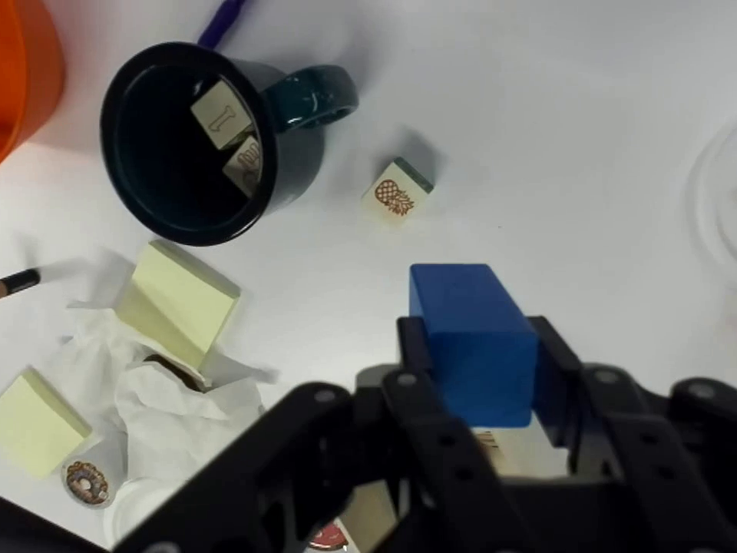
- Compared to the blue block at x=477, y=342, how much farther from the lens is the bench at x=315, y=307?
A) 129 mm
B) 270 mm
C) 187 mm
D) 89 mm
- B) 270 mm
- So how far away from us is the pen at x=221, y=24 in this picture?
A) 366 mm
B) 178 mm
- A) 366 mm
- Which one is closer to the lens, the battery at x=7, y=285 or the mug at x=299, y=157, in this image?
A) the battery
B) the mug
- B) the mug
